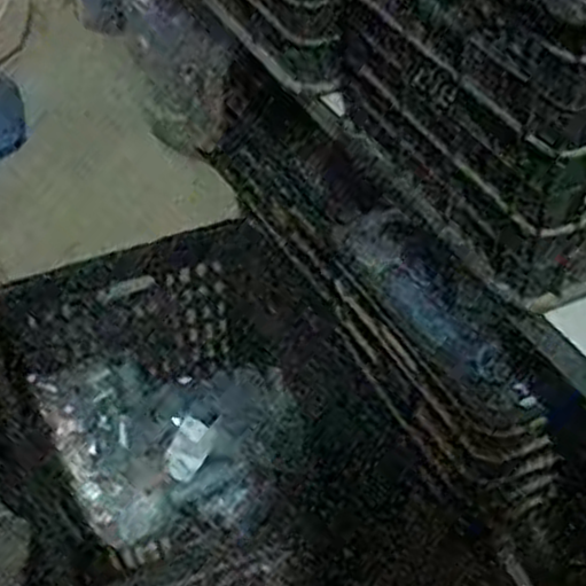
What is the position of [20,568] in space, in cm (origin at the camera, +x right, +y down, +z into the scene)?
(-30.0, 30.3, 96.9)

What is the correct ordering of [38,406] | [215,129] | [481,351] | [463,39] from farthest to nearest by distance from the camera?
1. [215,129]
2. [38,406]
3. [481,351]
4. [463,39]

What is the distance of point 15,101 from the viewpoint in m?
1.830

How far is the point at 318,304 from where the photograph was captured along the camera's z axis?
1.211 m

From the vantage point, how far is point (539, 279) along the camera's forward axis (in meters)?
0.817

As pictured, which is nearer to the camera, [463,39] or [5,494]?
[463,39]

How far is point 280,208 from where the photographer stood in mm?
1356

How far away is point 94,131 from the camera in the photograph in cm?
186.2

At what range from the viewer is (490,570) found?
1.044m

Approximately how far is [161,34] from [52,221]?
0.493 meters

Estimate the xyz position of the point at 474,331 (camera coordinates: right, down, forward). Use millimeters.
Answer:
(194, 43, 989)

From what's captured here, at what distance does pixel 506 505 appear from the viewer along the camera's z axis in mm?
1041

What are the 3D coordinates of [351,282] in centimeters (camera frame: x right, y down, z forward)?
(7.4, -1.2, 116.8)

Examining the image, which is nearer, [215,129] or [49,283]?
[49,283]

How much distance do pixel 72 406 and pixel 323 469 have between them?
1.085ft

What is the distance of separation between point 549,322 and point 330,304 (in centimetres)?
43.6

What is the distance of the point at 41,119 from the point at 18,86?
0.267ft

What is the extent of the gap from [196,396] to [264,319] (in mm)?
137

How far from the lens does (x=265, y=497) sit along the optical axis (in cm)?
115.7

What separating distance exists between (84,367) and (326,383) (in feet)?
1.033

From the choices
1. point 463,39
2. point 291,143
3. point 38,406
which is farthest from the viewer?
point 291,143

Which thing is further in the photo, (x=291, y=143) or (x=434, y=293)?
(x=291, y=143)

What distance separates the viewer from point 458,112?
0.827m
